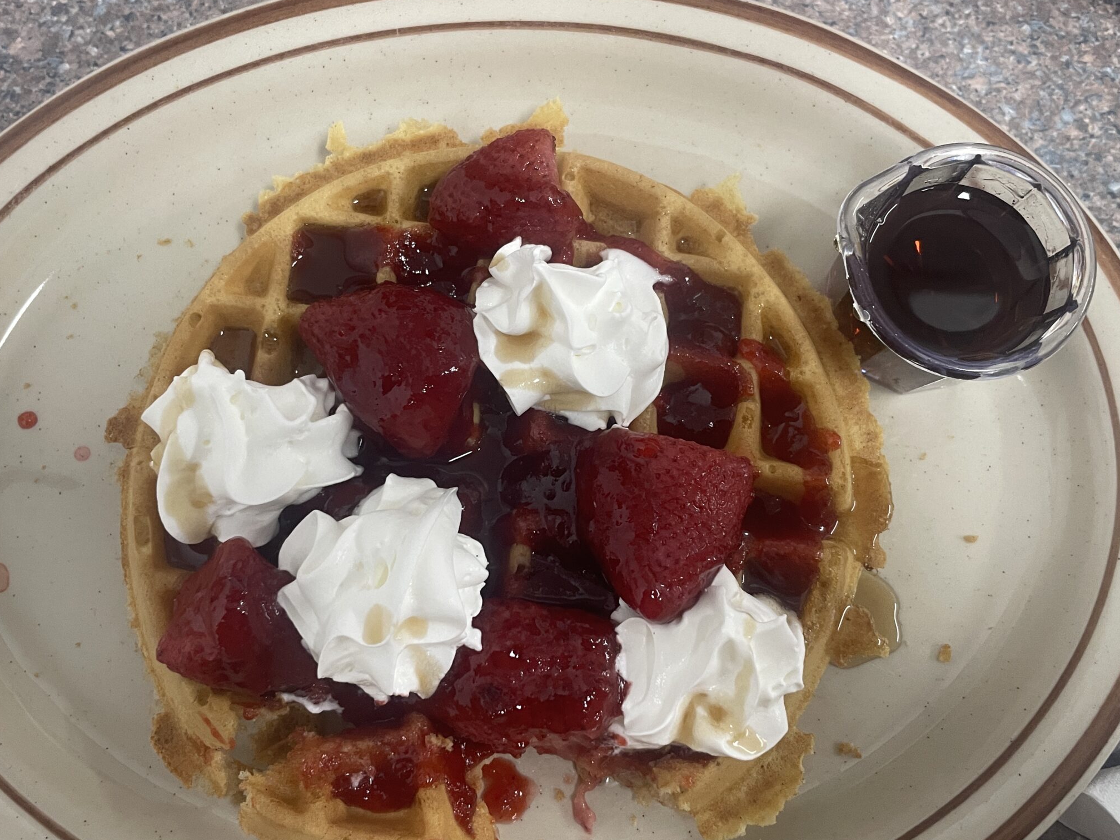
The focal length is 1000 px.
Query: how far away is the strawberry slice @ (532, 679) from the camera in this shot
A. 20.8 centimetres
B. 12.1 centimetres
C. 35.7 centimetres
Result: A. 20.8 centimetres
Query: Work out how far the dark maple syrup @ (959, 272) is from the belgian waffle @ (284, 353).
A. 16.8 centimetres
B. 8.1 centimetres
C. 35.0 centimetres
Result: A. 16.8 centimetres
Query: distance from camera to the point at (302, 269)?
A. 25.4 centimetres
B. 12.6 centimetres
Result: A. 25.4 centimetres
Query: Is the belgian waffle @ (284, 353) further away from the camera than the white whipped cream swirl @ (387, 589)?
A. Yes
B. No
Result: A. Yes
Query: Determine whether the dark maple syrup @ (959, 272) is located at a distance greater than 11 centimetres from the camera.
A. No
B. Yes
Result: B. Yes
